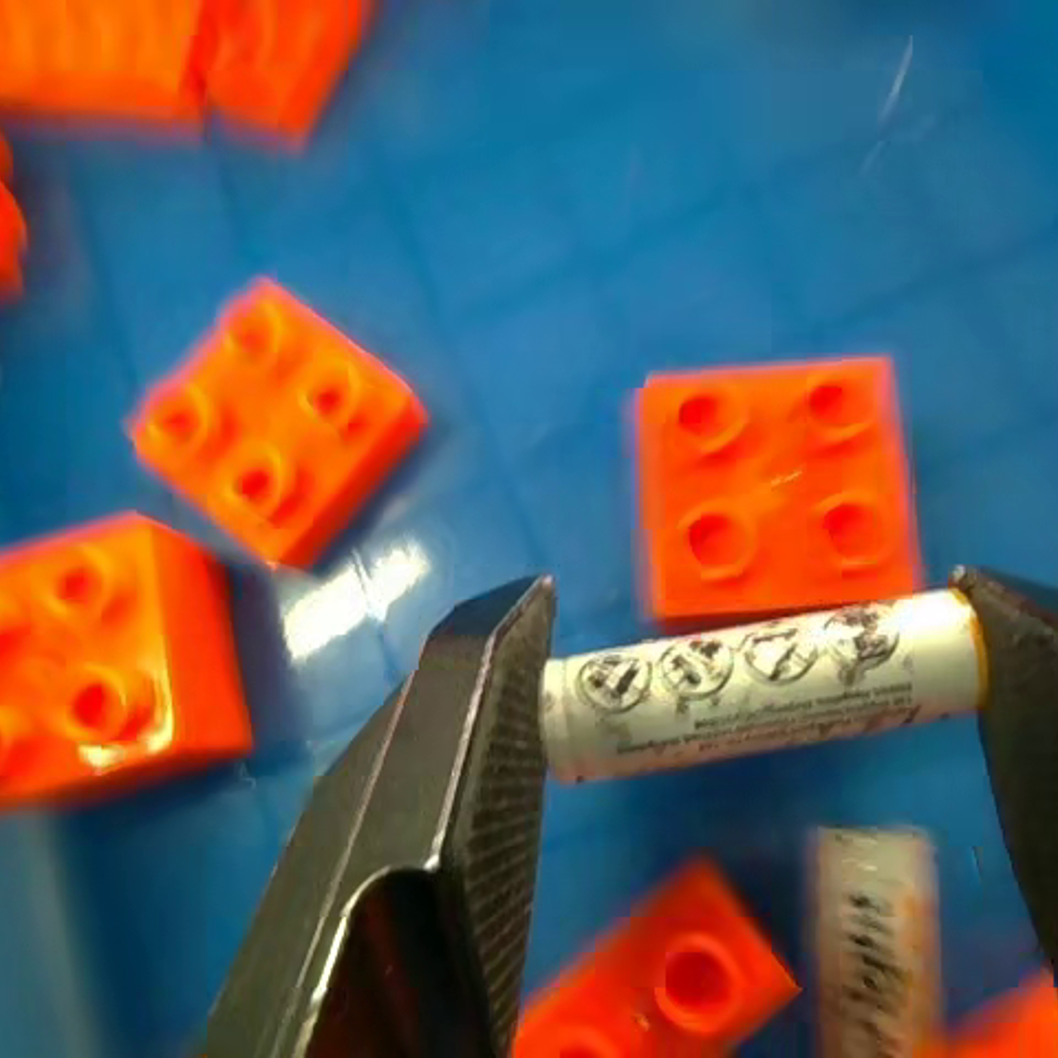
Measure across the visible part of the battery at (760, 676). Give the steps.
Real span ≈ 1.4 cm
Endpoints: (751, 625), (773, 748)
Apparent span = √((773 - 751)² + (748 - 625)²) = 125 px
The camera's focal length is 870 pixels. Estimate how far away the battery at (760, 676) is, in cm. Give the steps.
Depth = focal length × real span / apparent span = 870 × 1.4 / 125 = 9.7 cm
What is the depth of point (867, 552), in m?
0.11
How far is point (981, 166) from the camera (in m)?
0.15
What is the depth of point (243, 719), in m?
0.12
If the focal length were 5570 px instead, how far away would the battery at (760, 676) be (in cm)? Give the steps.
Depth = focal length × real span / apparent span = 5570 × 1.4 / 125 = 62.4 cm
